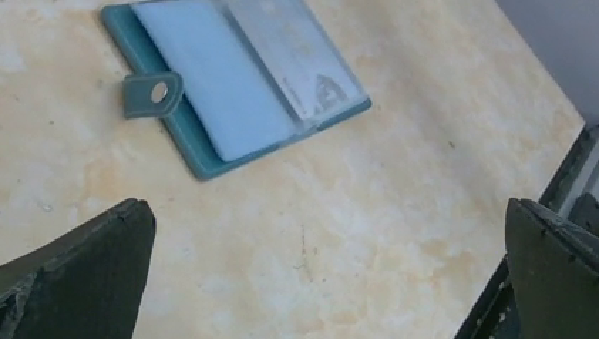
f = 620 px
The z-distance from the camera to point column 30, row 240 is 0.24 m.
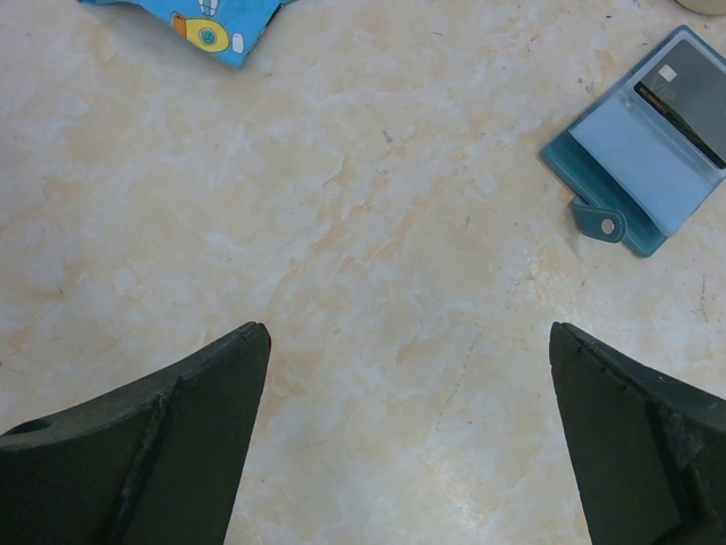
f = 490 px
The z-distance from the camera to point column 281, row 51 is 0.36 m.
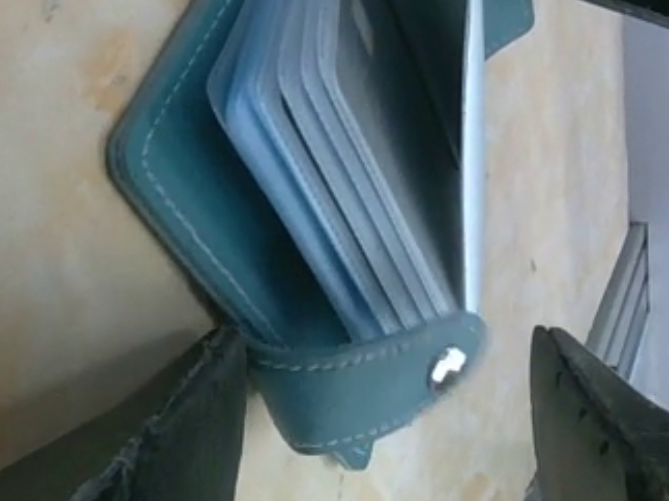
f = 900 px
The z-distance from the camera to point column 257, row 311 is 0.15 m.
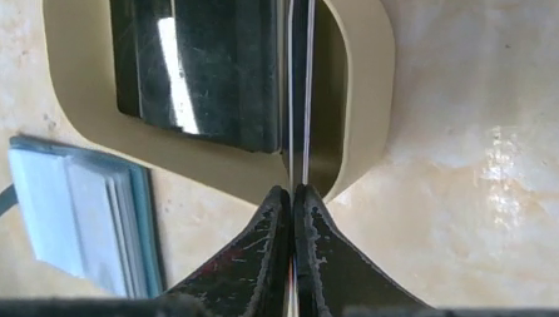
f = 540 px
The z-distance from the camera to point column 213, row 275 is 0.09 m.
